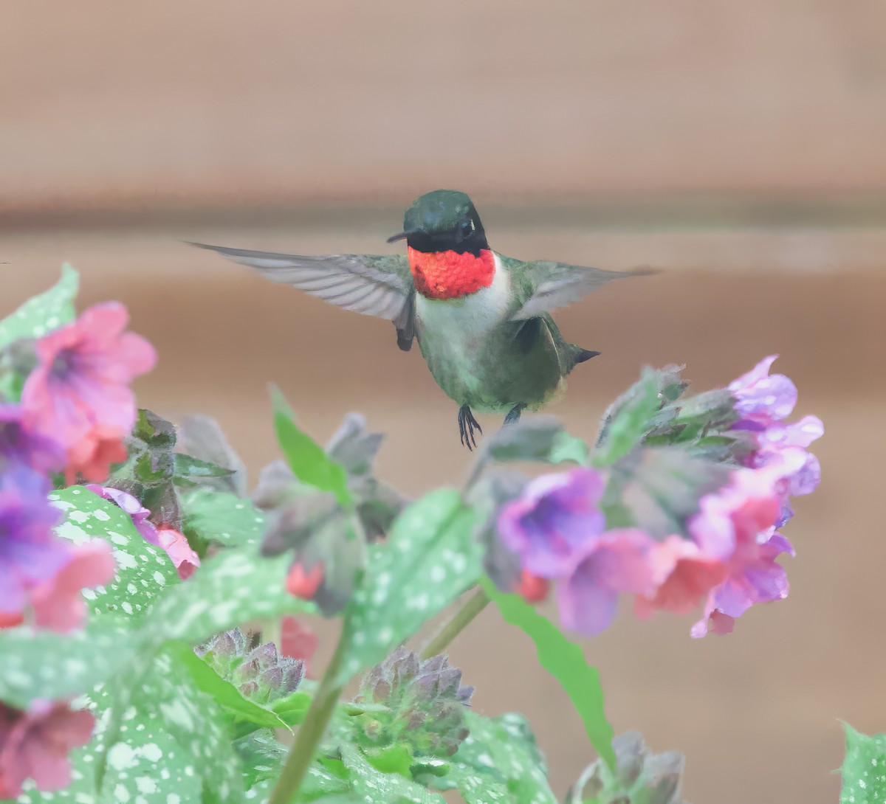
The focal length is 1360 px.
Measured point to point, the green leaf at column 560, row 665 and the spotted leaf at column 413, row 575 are 0.04m apart.
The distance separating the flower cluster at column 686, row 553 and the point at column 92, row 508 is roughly 0.14m.
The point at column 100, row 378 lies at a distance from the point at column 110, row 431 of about 0.01m.
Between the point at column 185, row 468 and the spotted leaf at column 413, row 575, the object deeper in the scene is the point at column 185, row 468.
